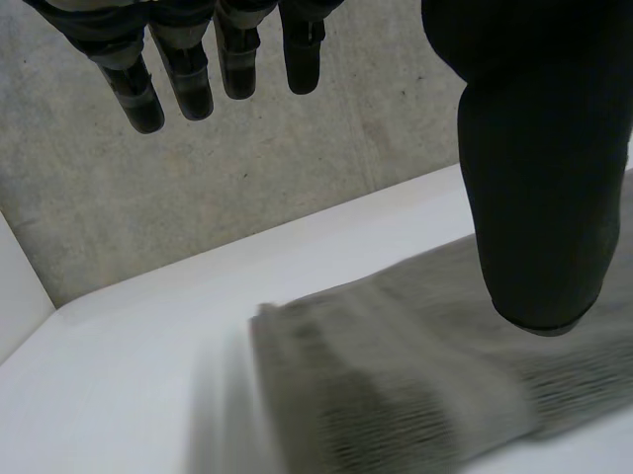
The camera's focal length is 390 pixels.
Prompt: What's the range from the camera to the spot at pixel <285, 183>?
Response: About 24.7 inches

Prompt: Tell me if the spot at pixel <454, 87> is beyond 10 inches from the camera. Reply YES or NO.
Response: YES

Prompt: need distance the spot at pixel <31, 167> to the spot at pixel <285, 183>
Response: About 14.5 inches

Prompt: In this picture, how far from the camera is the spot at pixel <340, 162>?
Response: About 25.1 inches

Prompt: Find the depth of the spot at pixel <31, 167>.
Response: About 21.8 inches

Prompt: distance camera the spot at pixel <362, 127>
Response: About 24.8 inches

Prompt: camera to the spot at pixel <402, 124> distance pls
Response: About 25.3 inches

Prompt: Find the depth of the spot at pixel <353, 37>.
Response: About 23.4 inches

